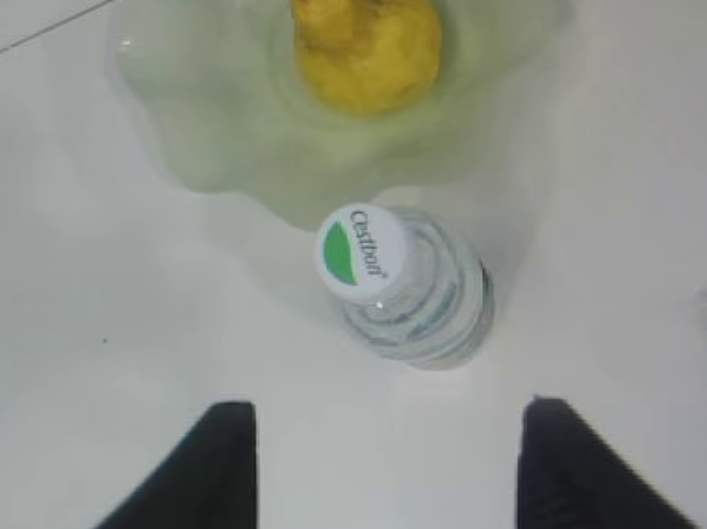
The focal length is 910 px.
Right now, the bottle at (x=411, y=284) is 6.8 inches from the gripper tips.
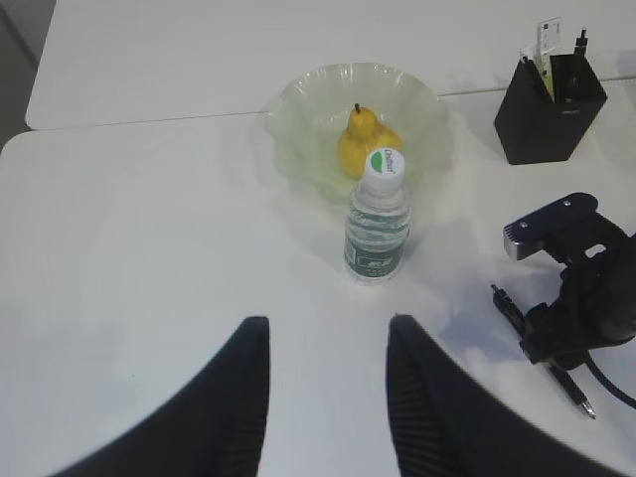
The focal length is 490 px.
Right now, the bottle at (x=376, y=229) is 12.0 inches from the gripper tips.
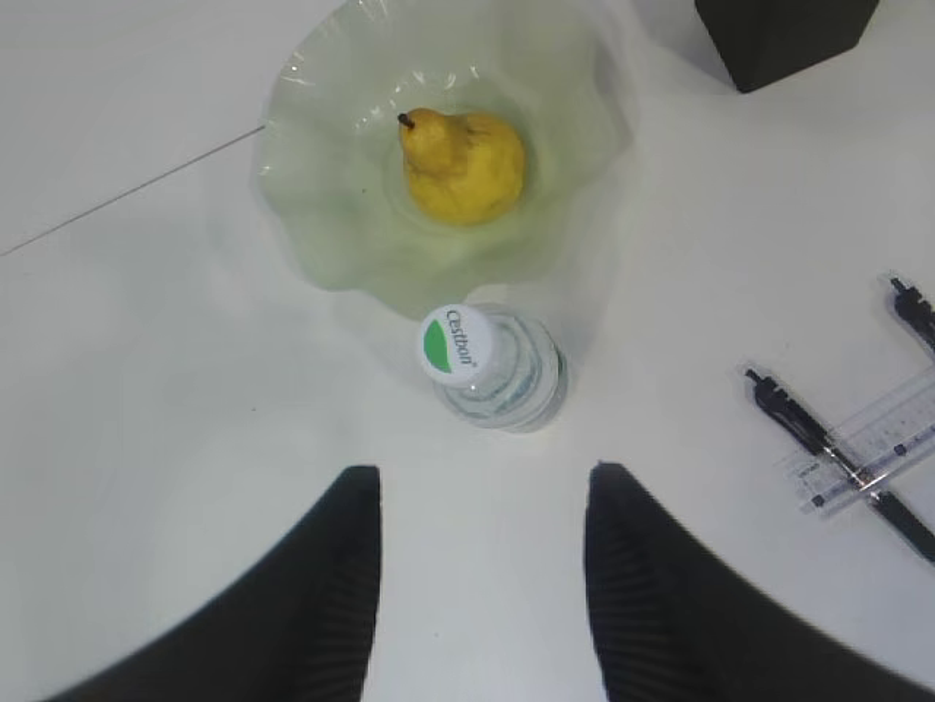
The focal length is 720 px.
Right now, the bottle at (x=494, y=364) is 6.0 inches from the gripper tips.
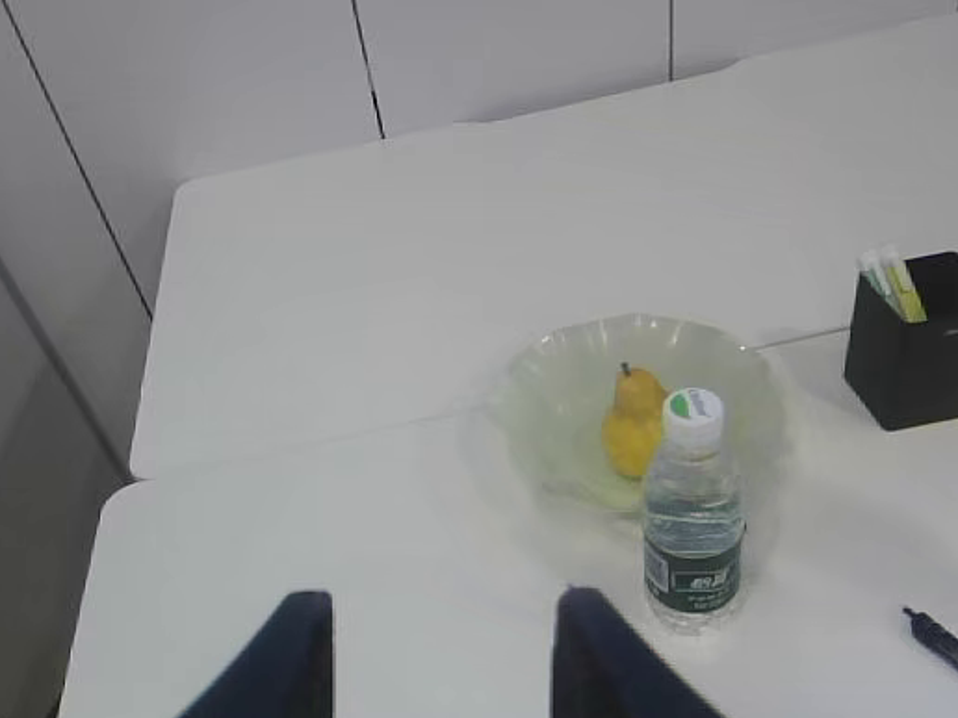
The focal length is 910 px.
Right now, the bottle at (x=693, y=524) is 17.1 inches from the gripper tips.
